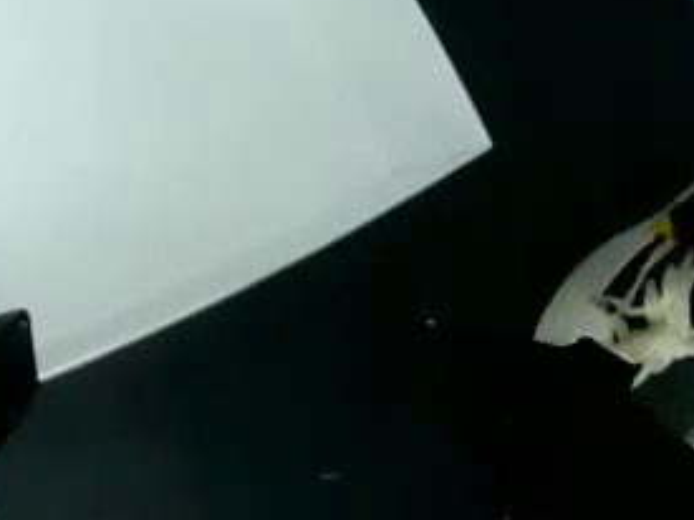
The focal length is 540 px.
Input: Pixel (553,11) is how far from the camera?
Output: That's 38.2 centimeters.
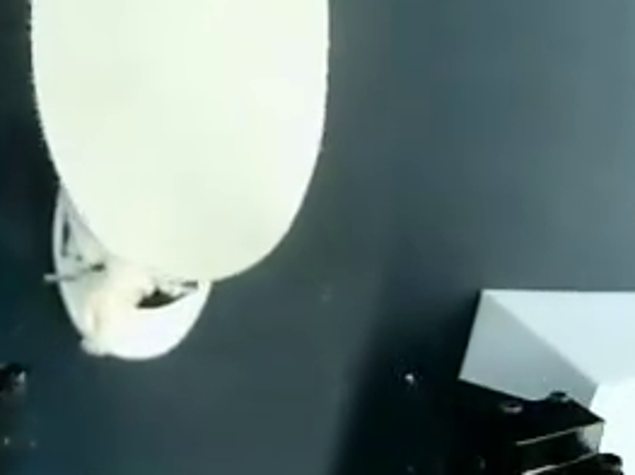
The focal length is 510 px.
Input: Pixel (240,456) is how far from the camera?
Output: That's 36.4 centimeters.
